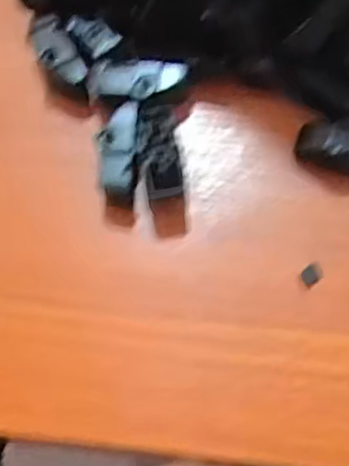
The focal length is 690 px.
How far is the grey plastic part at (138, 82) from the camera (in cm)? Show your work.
Endpoints: (88, 77), (186, 77)
Actual size ≈ 4.5 cm
Size in the image = 186 − 88 = 98 px
Distance = focal length × actual size / size in the image = 690 × 4.5 / 98 = 31.7 cm
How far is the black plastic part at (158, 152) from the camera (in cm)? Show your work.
Endpoints: (154, 106), (163, 199)
Actual size ≈ 4.1 cm
Size in the image = √((163 − 154)² + (199 − 106)²) = 93 px
Distance = focal length × actual size / size in the image = 690 × 4.1 / 93 = 30.4 cm
